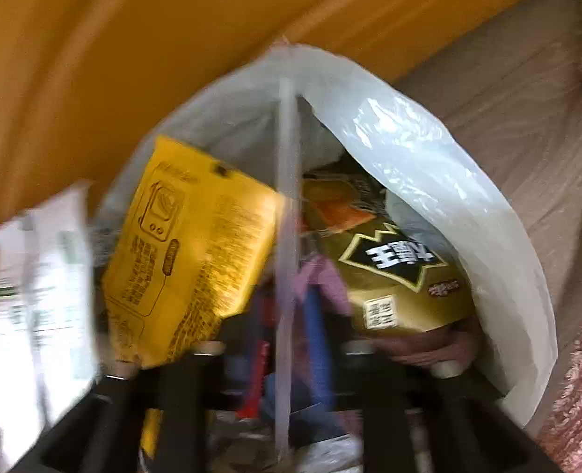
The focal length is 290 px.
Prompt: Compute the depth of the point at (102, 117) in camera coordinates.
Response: Somewhere near 7.5 cm.

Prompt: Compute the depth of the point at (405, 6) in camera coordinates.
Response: Somewhere near 8.2 cm.

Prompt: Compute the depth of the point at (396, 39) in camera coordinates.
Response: Somewhere near 10.1 cm.

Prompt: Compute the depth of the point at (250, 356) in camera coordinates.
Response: Somewhere near 7.7 cm.

